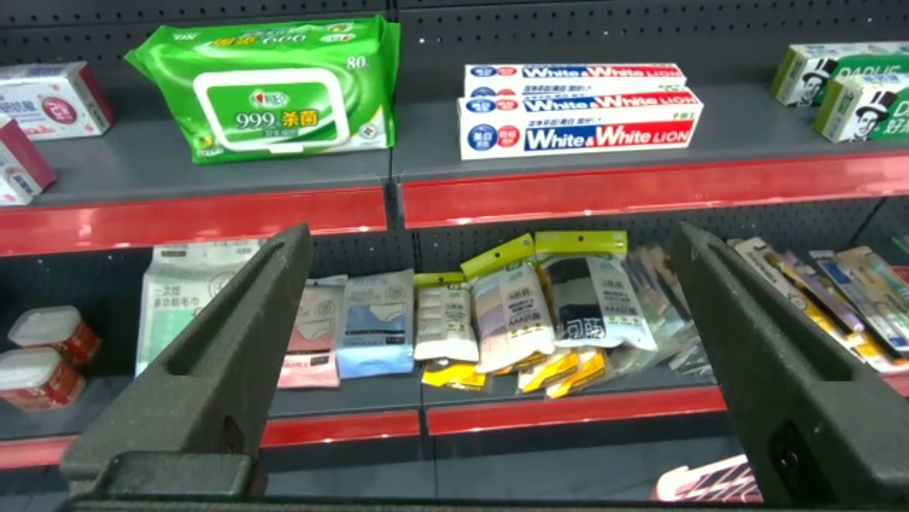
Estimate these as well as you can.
Q: Does dragging the green wipes pack leftward take it away from the middle of the image?
1: yes 2: no
A: 1
Q: If the image were cropped to keep only x >= width / 2, would the green wipes pack be cut out?
1: yes 2: no
A: 1
